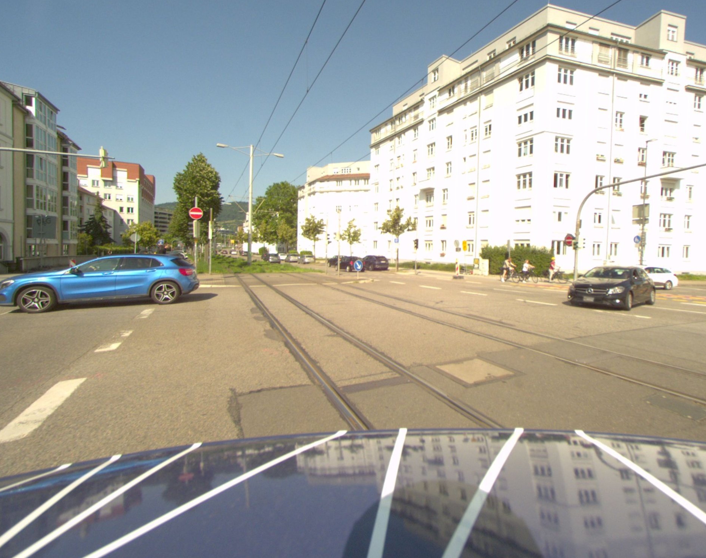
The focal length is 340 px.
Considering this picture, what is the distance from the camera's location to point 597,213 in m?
25.9

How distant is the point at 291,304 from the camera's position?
11553 millimetres

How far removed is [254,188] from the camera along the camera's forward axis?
120 ft

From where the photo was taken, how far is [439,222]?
122 ft

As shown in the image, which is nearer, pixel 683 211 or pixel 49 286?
pixel 49 286

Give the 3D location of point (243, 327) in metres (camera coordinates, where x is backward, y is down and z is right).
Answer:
(-8.04, 1.04, -2.29)

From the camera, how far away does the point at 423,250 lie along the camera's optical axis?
4297cm

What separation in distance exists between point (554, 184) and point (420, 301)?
2537 cm

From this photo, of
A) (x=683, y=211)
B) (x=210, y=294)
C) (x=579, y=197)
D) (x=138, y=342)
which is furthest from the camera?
(x=683, y=211)

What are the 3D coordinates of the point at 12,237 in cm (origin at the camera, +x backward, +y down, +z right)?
(-3387, -371, -2839)

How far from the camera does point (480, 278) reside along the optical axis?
85.9 feet

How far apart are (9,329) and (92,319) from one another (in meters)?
1.36

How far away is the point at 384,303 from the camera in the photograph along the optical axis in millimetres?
11217

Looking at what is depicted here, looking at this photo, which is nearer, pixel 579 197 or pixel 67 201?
pixel 579 197

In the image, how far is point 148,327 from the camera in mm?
8449

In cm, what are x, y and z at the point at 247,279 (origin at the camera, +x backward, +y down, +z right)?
(-2179, -5, -602)

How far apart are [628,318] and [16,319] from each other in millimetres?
16425

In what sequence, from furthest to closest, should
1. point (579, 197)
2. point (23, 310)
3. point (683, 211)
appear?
point (683, 211)
point (579, 197)
point (23, 310)

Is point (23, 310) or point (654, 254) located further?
point (654, 254)

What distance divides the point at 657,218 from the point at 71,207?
61.6 m

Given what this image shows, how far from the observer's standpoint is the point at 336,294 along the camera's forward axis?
1372 centimetres

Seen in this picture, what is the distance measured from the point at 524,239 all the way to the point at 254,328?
83.8 feet

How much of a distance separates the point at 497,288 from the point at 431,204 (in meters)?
24.7
